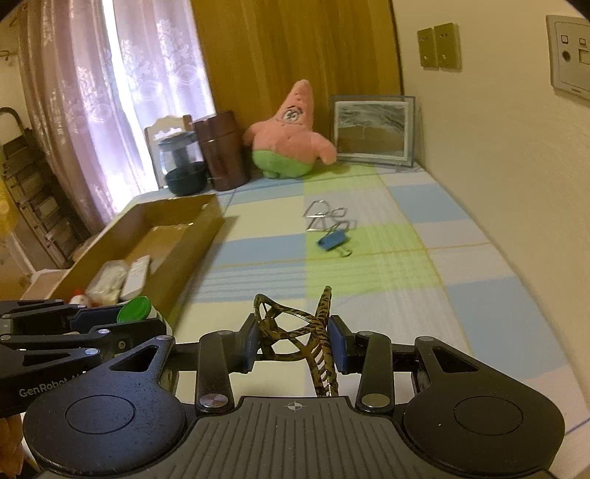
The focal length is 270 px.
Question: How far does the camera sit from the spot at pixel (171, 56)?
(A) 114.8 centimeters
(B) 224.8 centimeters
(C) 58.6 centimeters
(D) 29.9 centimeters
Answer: A

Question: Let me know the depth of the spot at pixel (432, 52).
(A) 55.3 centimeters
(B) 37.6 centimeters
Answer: B

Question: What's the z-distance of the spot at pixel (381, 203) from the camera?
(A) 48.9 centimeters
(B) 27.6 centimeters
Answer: A

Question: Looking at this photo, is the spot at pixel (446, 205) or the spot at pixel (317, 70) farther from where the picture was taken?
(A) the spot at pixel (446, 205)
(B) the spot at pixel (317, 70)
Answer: B

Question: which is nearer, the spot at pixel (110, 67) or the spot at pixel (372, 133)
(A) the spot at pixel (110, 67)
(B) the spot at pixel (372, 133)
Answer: B

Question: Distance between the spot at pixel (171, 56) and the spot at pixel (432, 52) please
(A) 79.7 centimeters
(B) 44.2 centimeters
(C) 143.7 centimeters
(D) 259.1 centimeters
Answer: C

